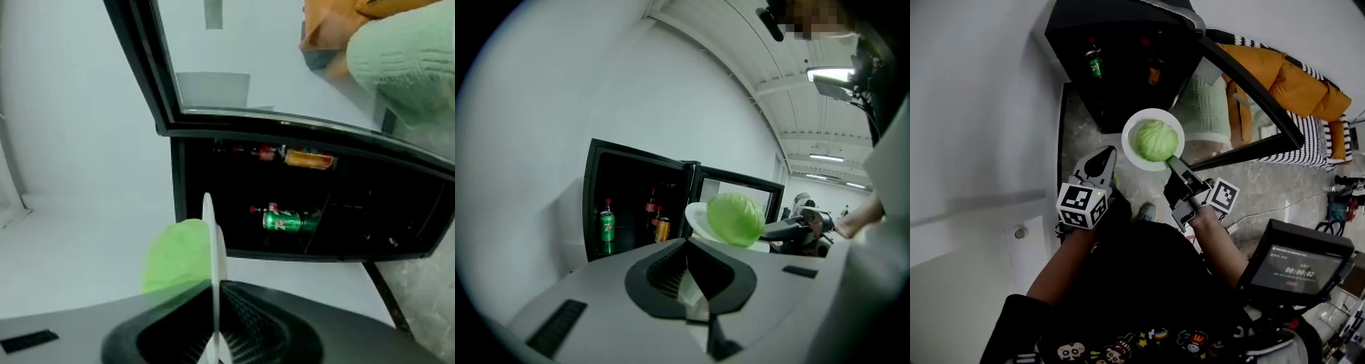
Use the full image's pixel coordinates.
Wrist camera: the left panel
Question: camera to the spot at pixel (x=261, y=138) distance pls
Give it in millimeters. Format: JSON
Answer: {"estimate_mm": 319}

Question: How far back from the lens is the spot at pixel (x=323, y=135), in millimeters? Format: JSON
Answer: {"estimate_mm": 312}

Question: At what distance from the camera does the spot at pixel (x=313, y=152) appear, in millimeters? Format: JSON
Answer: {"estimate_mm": 392}

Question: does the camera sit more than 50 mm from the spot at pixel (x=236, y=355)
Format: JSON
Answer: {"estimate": true}

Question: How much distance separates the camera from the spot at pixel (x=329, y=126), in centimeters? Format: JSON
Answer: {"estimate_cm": 30.6}

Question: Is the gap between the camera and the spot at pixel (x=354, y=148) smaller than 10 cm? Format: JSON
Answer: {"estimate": false}

